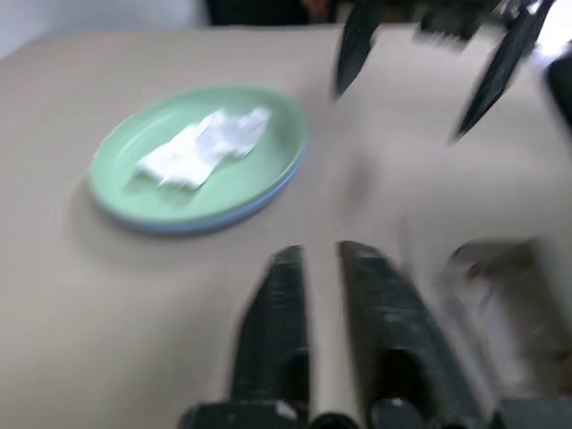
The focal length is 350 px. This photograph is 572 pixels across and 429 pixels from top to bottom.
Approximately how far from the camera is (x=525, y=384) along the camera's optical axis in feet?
0.588

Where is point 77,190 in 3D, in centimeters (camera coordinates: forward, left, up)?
(31.0, 18.4, 2.3)

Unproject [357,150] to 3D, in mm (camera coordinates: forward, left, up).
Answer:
(318, -65, 60)

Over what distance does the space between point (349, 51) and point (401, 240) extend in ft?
0.428

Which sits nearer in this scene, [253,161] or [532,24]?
[532,24]

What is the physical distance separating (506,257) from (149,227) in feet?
0.812

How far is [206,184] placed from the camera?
29.5 centimetres

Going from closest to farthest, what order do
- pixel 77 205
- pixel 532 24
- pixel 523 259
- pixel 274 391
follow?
pixel 274 391 → pixel 532 24 → pixel 523 259 → pixel 77 205

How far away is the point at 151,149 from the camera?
32.5 centimetres

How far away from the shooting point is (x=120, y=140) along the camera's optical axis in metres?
0.325

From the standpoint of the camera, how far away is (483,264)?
23.0 centimetres

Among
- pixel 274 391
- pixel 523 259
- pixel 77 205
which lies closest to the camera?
pixel 274 391

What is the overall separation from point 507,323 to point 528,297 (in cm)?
2.5

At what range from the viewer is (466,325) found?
8.06 inches

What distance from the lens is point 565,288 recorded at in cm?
21.6

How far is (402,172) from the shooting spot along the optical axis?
29.7 centimetres

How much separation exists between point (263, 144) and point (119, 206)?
5.27 inches

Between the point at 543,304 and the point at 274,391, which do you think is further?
the point at 543,304

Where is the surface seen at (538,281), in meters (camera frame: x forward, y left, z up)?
(0.219, -0.159, -0.041)

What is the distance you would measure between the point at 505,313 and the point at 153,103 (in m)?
0.393

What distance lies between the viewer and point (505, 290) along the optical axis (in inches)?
8.53

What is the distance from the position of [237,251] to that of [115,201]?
110 millimetres

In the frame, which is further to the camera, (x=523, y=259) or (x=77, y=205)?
(x=77, y=205)
